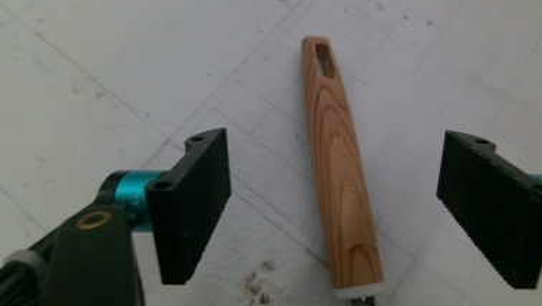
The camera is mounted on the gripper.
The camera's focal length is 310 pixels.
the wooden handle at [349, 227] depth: 12.0 cm
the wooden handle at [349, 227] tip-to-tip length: 11.7 cm
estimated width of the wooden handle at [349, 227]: 2.0 cm
